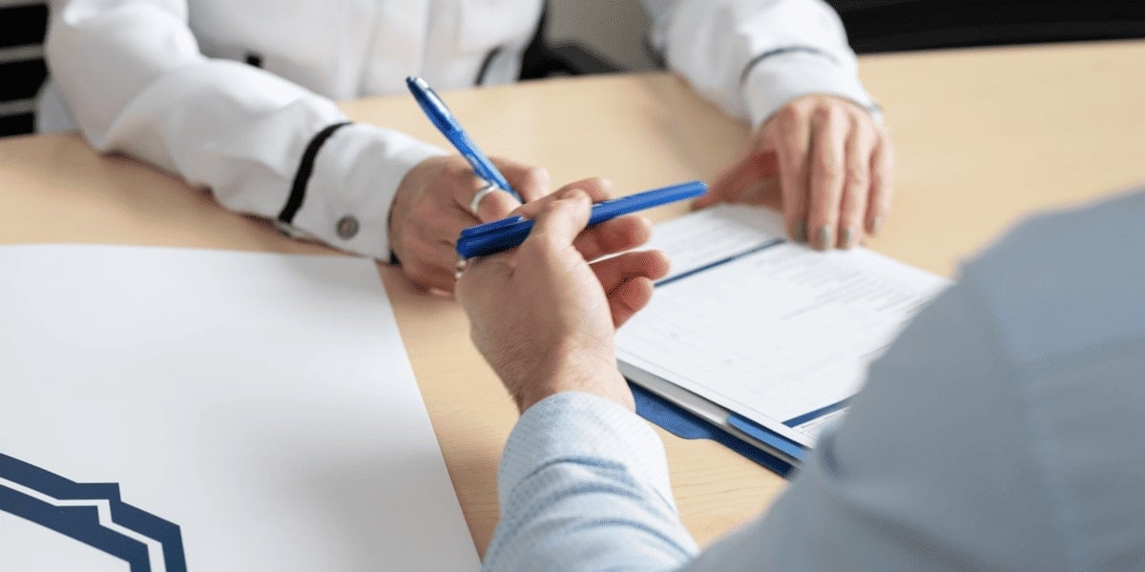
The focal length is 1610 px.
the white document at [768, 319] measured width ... 17.6cm
